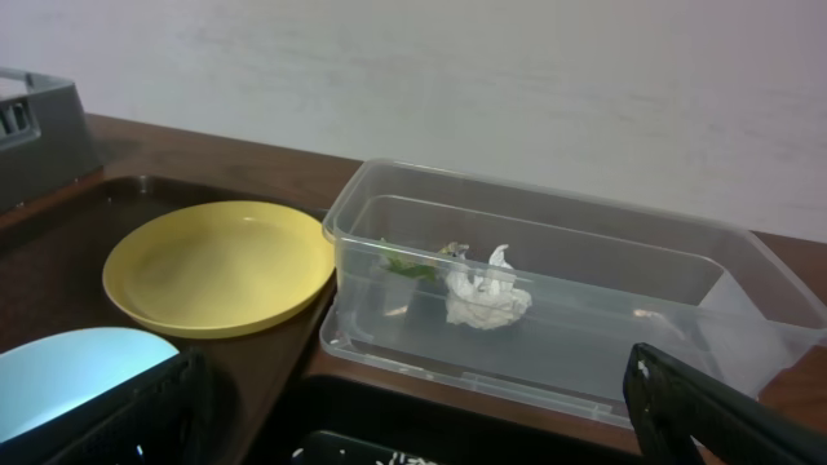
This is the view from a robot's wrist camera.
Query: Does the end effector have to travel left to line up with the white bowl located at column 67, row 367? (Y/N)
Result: Y
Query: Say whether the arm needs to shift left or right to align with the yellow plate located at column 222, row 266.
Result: left
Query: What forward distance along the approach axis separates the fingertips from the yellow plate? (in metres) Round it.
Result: 0.25 metres
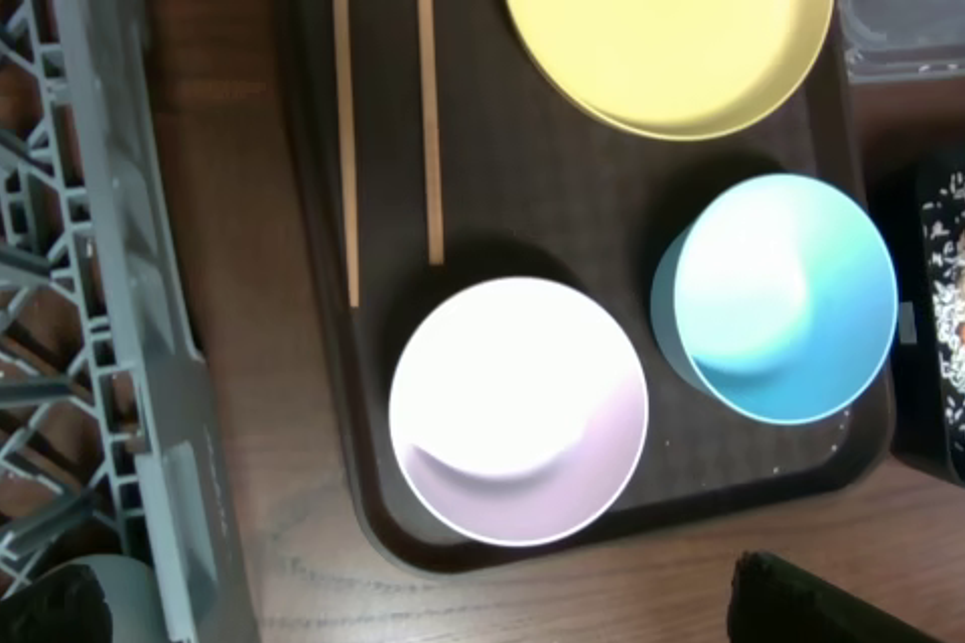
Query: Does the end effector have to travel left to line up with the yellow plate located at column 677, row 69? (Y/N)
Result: N
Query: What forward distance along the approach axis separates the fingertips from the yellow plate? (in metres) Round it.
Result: 0.32 metres
